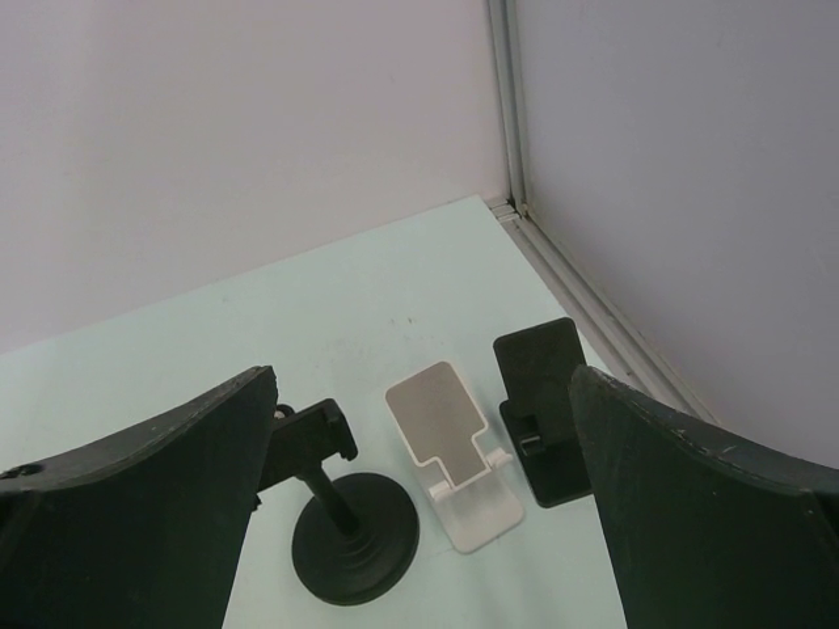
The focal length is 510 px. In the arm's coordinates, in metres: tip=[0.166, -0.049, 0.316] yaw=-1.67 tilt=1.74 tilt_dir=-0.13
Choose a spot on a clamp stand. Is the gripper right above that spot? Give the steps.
Clamp stand: at (357, 531)
Spot straight below the gripper: below the image
Offset right in the image: about -0.127 m
Offset up in the image: about 0.102 m
Image right, in the arm's axes = (cos(yaw), sin(yaw)) = (cos(-1.67), sin(-1.67)) = (-0.099, -0.995)
Image up, in the arm's axes = (-sin(yaw), cos(yaw)) = (0.995, -0.099)
Move = offset right * image right + offset up * image up = -0.127 * (-0.099, -0.995) + 0.102 * (0.995, -0.099) = (0.114, 0.116) m
Goal = tip + move = (0.166, -0.049) + (0.114, 0.116) = (0.280, 0.067) m
Length of the move = sqrt(0.114^2 + 0.116^2) = 0.163 m
Lined up (within 0.02 m)? 0.163 >= 0.02, so no
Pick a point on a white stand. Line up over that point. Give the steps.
White stand: at (441, 422)
Spot straight below the gripper: below the image
Offset right in the image: about -0.039 m
Offset up in the image: about 0.147 m
Image right, in the arm's axes = (cos(yaw), sin(yaw)) = (cos(-1.67), sin(-1.67)) = (-0.099, -0.995)
Image up, in the arm's axes = (-sin(yaw), cos(yaw)) = (0.995, -0.099)
Move = offset right * image right + offset up * image up = -0.039 * (-0.099, -0.995) + 0.147 * (0.995, -0.099) = (0.150, 0.024) m
Goal = tip + move = (0.166, -0.049) + (0.150, 0.024) = (0.316, -0.025) m
Length of the move = sqrt(0.150^2 + 0.024^2) = 0.152 m
Lined up before moving (within 0.02 m)? 0.152 >= 0.02, so no
